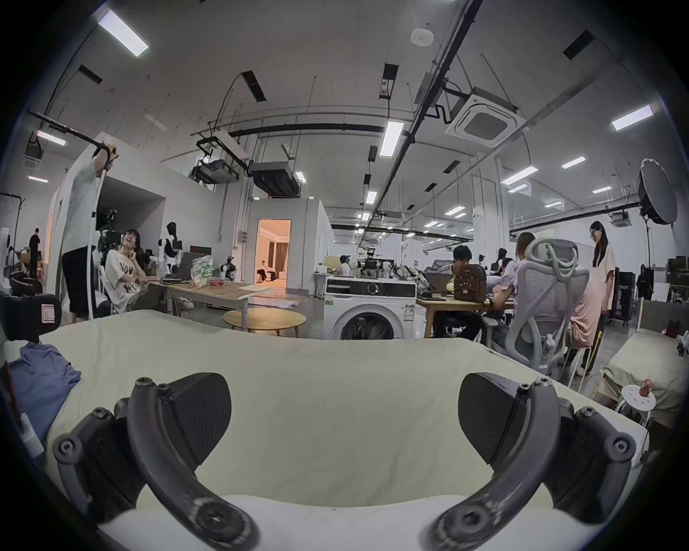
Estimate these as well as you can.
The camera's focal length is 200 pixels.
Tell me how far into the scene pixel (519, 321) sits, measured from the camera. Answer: 2.8 ft
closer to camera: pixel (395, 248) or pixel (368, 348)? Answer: pixel (368, 348)
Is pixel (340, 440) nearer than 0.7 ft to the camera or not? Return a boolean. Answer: false
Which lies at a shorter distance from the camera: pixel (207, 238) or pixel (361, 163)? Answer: pixel (207, 238)
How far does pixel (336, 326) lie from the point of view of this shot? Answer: 4.2 ft
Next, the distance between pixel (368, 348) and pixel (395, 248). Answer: 23.4 ft
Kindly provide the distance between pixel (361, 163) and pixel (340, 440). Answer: 26.0 ft
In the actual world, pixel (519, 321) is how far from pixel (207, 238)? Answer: 21.4 ft
